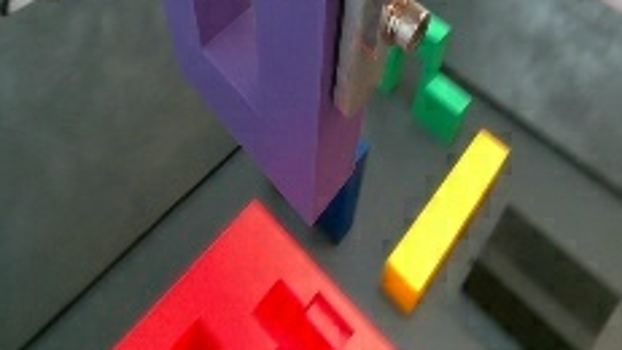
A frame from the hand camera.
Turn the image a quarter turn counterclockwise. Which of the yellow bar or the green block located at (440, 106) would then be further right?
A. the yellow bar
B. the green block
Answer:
A. the yellow bar
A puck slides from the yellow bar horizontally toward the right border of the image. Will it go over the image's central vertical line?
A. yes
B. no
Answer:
B. no
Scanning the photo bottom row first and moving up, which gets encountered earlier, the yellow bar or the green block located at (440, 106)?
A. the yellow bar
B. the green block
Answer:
A. the yellow bar
